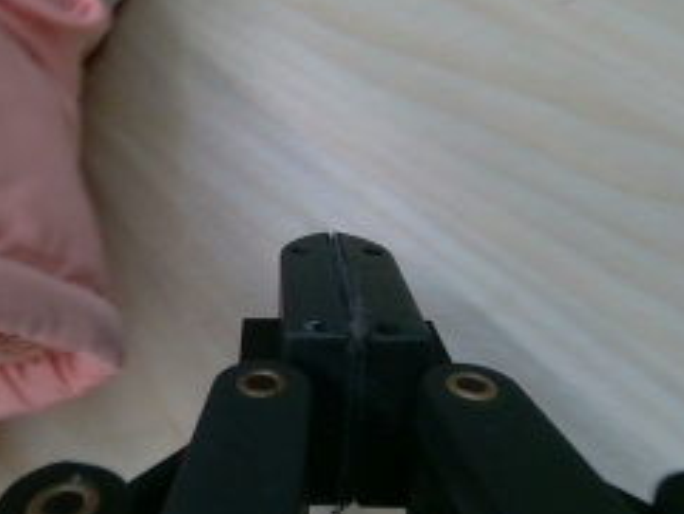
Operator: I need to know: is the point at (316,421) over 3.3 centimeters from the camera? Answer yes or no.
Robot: Yes
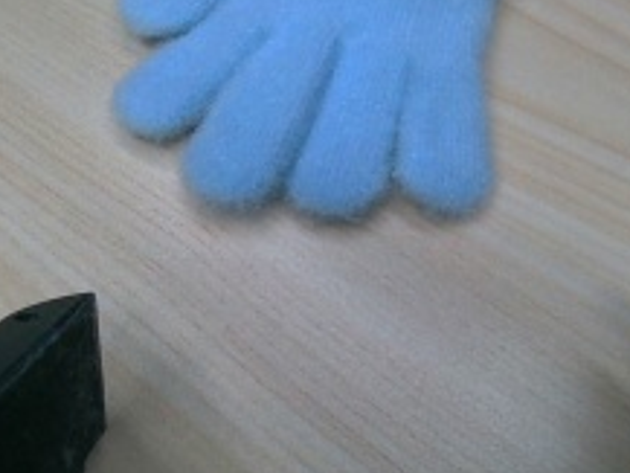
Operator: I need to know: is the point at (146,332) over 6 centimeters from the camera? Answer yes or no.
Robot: Yes
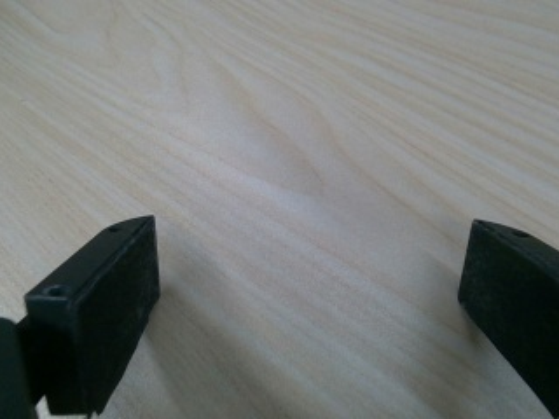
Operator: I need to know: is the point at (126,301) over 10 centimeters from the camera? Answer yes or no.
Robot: No
